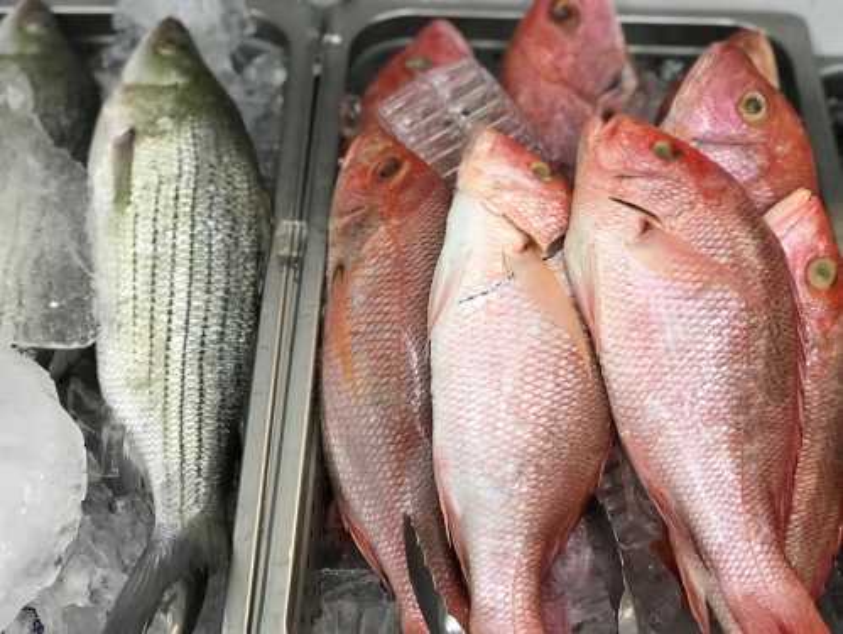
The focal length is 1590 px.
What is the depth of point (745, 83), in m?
1.150
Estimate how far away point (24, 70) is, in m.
1.185
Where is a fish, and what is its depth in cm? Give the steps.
Pixel: (744, 125)
Opposite edges: (693, 66), (815, 191)
Size in pixels = sqrt((815 - 693)**2 + (191 - 66)**2) = 175 px
Real size ~ 12.5 cm
Distance from the camera = focal length * real size / size in pixels = 1590 * 12.5 / 175 = 113.6 cm
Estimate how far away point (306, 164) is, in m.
1.209
